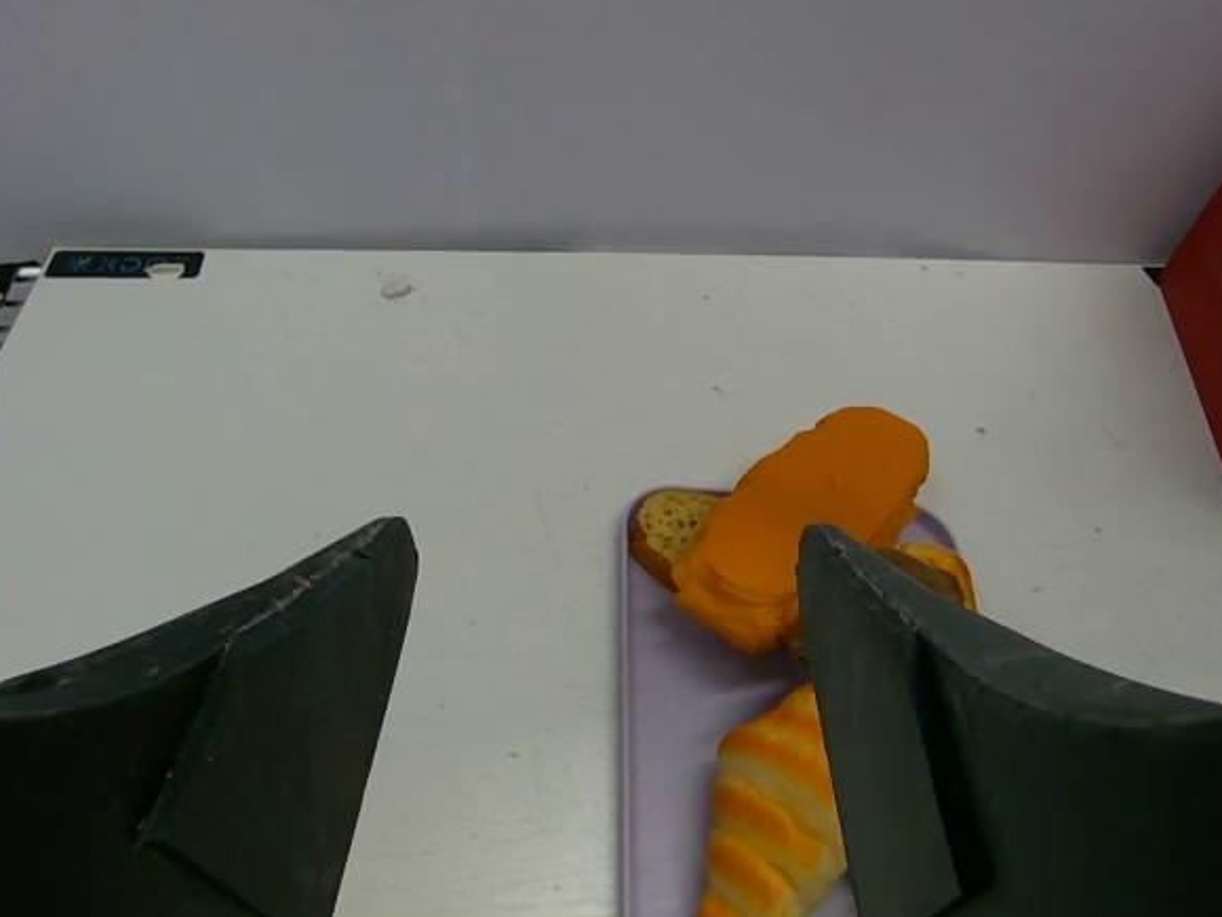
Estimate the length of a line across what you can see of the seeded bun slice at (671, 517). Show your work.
Actual span ≈ 5.8 cm
Opposite edges: (643, 568), (687, 489)
Span in pixels = √((687 - 643)² + (568 - 489)²) = 90 px
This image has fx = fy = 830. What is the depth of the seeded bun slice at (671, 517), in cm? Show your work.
Depth = focal length × actual span / span in pixels = 830 × 5.8 / 90 = 53.5 cm
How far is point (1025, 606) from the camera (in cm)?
53.1
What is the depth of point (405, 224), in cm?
68.7
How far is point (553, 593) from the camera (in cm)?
49.8
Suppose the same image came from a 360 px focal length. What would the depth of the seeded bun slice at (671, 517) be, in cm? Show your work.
Depth = focal length × actual span / span in pixels = 360 × 5.8 / 90 = 23.2 cm
